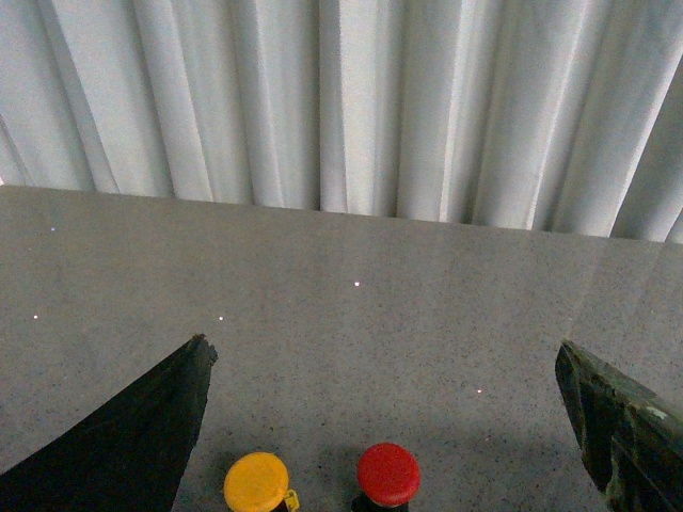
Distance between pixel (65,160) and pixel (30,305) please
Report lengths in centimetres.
Approximately 36.2 centimetres.
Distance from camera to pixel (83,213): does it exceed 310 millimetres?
yes
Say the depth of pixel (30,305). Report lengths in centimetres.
The camera is 51.2 centimetres from pixel (30,305).
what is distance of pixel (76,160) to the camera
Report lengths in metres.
Looks like 0.760 metres.
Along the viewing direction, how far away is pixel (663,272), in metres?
Looks like 0.576 metres.
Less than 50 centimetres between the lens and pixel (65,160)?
no
